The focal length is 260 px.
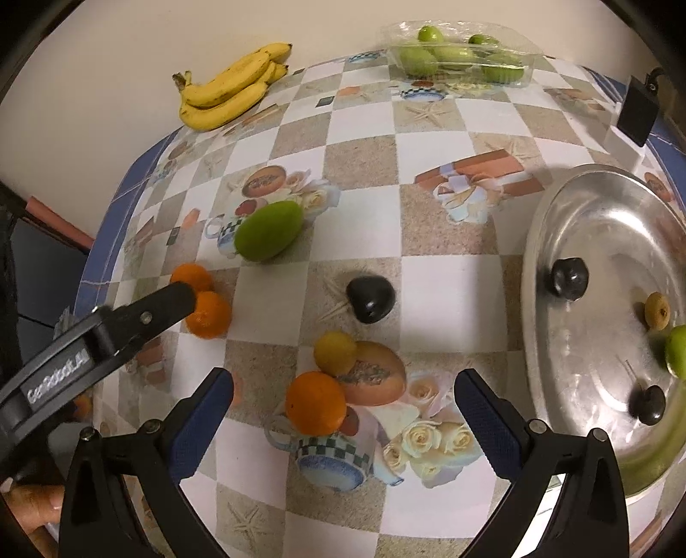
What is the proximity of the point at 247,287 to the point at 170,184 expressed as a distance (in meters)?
0.270

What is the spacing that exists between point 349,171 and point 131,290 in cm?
30.7

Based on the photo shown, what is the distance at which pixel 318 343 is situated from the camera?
14.6 centimetres

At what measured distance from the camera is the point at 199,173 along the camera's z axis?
0.286 meters

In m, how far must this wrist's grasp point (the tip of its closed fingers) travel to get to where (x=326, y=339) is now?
0.021

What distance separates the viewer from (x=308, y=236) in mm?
193

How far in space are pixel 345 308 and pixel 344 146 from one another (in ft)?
0.493

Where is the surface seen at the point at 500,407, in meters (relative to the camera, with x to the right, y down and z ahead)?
(0.054, 0.038, 0.072)

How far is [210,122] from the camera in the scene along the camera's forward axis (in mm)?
311

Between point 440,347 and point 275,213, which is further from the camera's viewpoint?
point 275,213

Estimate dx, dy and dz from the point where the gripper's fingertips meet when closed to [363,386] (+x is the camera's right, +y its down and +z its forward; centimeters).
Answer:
(1.2, 1.7, 1.9)

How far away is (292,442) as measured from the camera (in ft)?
0.488

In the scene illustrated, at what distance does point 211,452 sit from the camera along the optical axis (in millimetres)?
163

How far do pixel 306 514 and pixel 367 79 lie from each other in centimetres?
43.5

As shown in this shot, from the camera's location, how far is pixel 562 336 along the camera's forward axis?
0.115 meters

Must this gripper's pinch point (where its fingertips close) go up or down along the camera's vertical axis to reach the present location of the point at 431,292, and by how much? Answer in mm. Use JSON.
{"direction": "up", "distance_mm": 38}

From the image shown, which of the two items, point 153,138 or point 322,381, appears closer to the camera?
point 322,381

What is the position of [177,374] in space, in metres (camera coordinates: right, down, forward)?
(-0.148, 0.071, 0.197)

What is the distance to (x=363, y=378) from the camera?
5.90 inches

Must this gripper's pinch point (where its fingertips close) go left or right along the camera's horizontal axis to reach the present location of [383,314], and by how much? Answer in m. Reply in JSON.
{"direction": "right", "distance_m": 0.023}

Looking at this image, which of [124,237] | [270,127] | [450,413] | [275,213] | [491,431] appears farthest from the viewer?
[124,237]

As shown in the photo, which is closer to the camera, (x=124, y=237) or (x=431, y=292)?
(x=431, y=292)

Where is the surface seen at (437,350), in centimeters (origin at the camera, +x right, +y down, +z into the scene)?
(5.5, 3.2, 14.1)

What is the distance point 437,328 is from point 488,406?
7.3 cm

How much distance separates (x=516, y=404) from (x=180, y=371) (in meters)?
0.257

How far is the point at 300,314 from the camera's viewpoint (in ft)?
0.577

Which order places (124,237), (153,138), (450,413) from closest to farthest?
(450,413), (124,237), (153,138)
